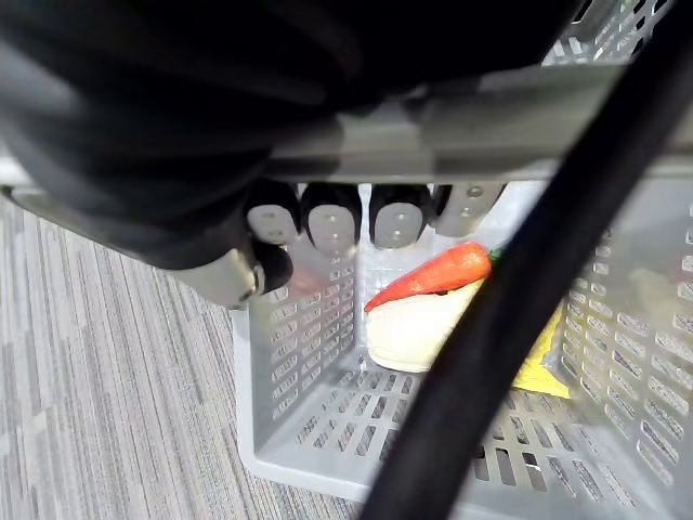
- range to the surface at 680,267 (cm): 17.0
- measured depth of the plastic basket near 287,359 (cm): 25.5
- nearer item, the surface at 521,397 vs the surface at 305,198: surface at 305,198
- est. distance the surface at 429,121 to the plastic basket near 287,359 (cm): 22.1
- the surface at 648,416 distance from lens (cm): 19.9
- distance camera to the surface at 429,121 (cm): 6.4
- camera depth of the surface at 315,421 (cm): 26.7
